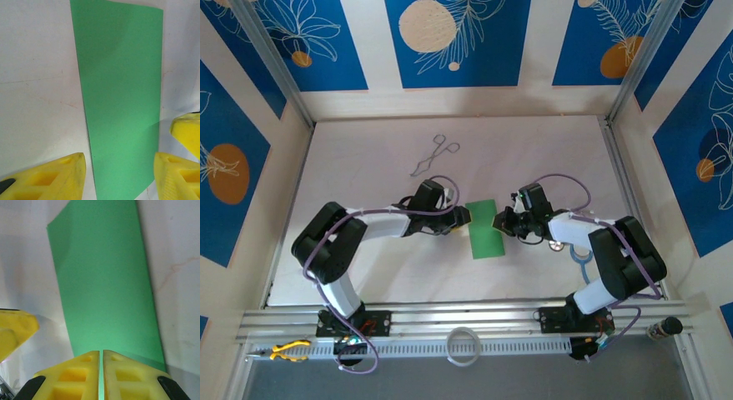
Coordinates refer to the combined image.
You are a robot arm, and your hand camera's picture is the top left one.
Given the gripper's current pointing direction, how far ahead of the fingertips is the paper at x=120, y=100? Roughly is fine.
Roughly 0.06 meters

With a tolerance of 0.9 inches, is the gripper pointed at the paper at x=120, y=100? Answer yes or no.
Yes

